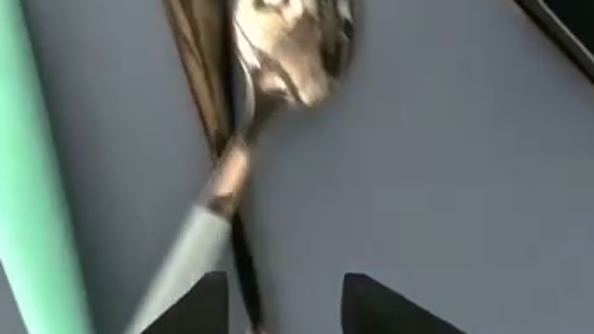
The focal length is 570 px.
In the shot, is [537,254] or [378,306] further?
[537,254]

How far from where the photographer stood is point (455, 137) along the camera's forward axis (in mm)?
136

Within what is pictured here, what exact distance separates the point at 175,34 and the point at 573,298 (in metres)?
0.11

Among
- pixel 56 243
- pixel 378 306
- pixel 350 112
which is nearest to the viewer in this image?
pixel 378 306

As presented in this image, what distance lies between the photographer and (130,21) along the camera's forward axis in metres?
0.12

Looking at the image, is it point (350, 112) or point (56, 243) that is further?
point (350, 112)

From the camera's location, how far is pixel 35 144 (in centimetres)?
11.0

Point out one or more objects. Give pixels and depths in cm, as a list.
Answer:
- dark metal spoon (189, 27): 12.2 cm
- pale-blue-handled spoon (289, 13): 12.5 cm

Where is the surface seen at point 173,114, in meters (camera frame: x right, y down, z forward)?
(-0.027, -0.011, 0.123)

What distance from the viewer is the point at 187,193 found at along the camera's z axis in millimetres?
124

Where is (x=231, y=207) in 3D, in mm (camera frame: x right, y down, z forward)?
(-14, 9, 122)

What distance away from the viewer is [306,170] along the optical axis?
0.423 feet

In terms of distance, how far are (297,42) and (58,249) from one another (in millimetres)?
67

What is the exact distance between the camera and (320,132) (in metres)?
0.13

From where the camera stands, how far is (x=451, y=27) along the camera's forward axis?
0.445 feet

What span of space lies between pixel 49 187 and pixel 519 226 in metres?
0.11

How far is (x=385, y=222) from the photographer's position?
0.435 feet
